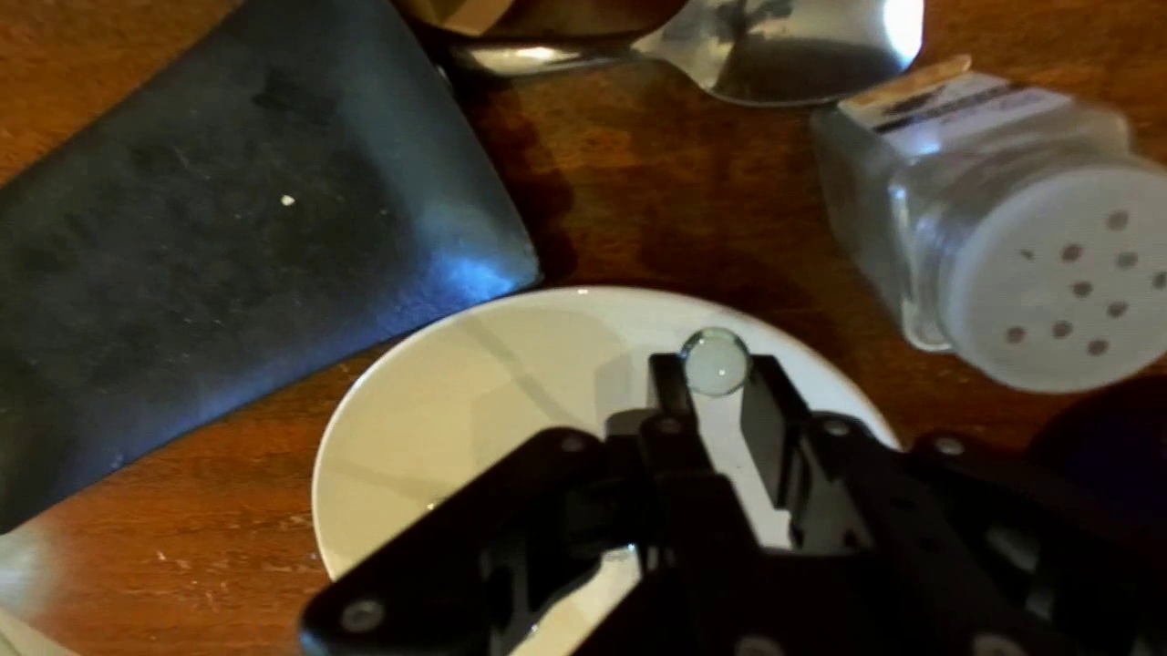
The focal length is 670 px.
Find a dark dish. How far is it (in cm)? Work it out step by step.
Location: (227, 237)
Opposite edges: (130, 97), (268, 393)
Span in pixels = √((268 − 130)² + (393 − 97)²) = 327 px
True span ≈ 10.4 cm
Distance = focal length × true span ÷ span in pixels = 670 × 10.4 ÷ 327 = 21.3 cm
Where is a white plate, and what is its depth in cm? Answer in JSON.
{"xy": [474, 320], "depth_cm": 20.6}
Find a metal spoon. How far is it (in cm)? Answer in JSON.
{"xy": [774, 46], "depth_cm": 16.9}
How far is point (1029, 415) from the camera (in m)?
0.233
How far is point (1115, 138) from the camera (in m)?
0.113
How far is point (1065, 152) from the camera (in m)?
0.108
